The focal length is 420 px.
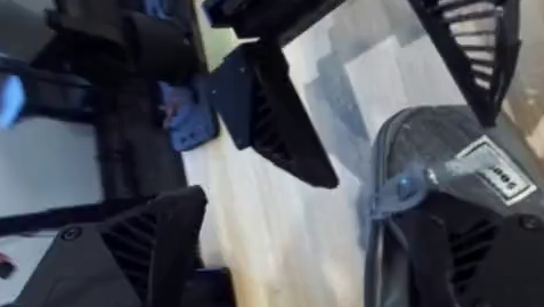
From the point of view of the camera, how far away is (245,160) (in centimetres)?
39.8

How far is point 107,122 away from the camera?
2305 mm

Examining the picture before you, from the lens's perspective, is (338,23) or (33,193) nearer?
(338,23)

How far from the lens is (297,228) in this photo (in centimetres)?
35.7

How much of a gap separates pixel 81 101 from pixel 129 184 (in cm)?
78.5

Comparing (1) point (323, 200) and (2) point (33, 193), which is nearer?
(1) point (323, 200)

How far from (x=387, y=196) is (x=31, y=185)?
2.087 m

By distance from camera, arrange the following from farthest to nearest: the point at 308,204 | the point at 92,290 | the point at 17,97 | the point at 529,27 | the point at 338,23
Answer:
the point at 17,97, the point at 308,204, the point at 338,23, the point at 529,27, the point at 92,290

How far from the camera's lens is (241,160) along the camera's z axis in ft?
1.317

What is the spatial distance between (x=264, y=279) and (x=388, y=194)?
0.217 m

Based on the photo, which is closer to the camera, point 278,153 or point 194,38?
point 278,153

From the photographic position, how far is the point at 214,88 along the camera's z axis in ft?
0.879

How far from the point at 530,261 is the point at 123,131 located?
93.28 inches

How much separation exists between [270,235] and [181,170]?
1664mm

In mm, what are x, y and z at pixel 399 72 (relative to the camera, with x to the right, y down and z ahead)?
(89, -56, 287)

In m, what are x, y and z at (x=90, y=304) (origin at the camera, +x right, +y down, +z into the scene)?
(-0.053, 0.044, 0.124)

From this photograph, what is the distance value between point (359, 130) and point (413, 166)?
11.1 cm

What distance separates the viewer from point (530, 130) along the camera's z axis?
23.2cm

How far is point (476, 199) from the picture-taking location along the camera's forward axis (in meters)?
0.196

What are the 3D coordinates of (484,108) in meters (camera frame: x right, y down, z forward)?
(0.097, -0.020, 0.186)

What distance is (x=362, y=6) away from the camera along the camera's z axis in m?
0.305

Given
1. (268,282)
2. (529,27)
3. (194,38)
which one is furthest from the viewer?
(194,38)

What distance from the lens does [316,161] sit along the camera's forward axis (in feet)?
0.848
